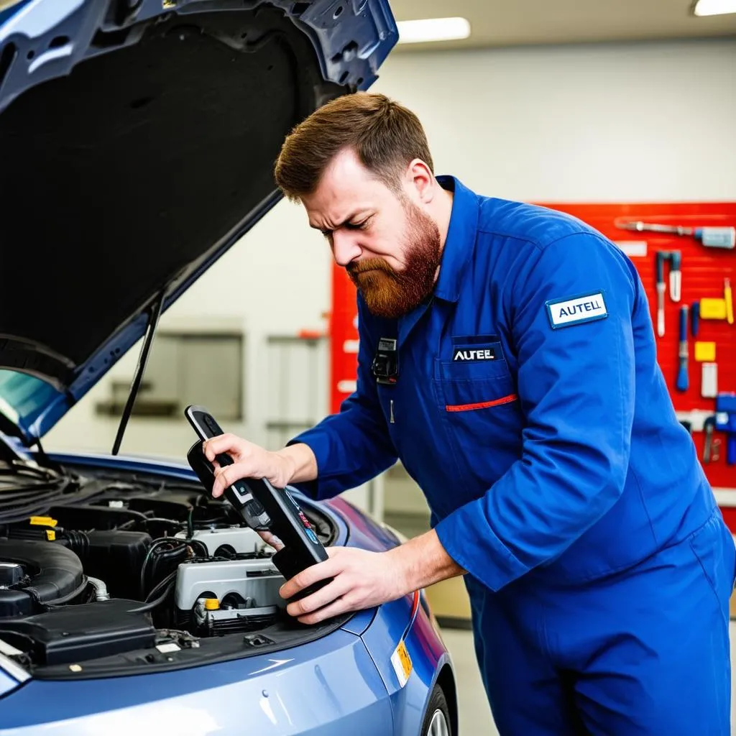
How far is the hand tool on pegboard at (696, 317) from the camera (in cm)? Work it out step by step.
Edges: (695, 301), (695, 337)
Real size across the view ≈ 17.8 cm
Size in pixels = 337 - 301 = 36 px
Focal length ≈ 810 px
Distance = focal length · real size / size in pixels = 810 · 17.8 / 36 = 400.5 cm
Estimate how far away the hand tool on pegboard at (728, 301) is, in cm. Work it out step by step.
Edges: (727, 278), (730, 324)
Real size across the view ≈ 23.2 cm
Size in pixels = √((730 - 727)² + (324 - 278)²) = 46 px
Distance = focal length · real size / size in pixels = 810 · 23.2 / 46 = 408.5 cm
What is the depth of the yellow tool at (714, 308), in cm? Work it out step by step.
Edges: (699, 308), (726, 308)
Real size across the view ≈ 13.5 cm
Size in pixels = 726 - 699 = 27 px
Distance = focal length · real size / size in pixels = 810 · 13.5 / 27 = 405.0 cm
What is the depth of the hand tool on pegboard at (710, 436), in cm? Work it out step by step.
Edges: (710, 416), (708, 463)
Real size across the view ≈ 23.9 cm
Size in pixels = √((710 - 708)² + (463 - 416)²) = 47 px
Distance = focal length · real size / size in pixels = 810 · 23.9 / 47 = 411.9 cm
